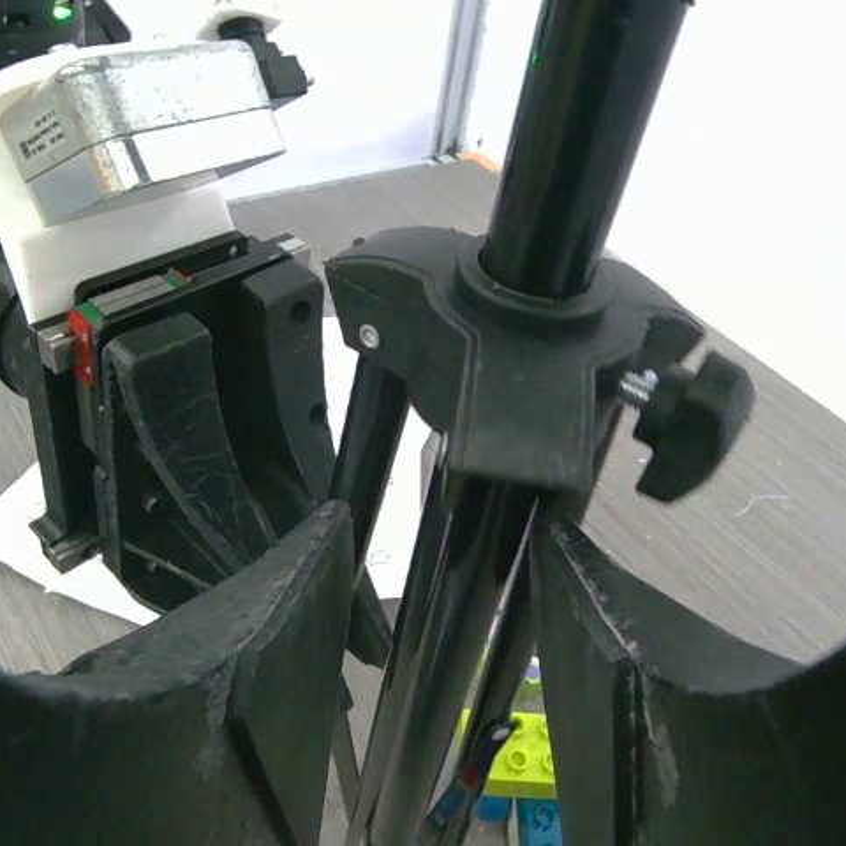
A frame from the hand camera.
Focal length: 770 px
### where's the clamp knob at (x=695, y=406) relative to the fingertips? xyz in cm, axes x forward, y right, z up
(-1.8, 4.4, 2.3)

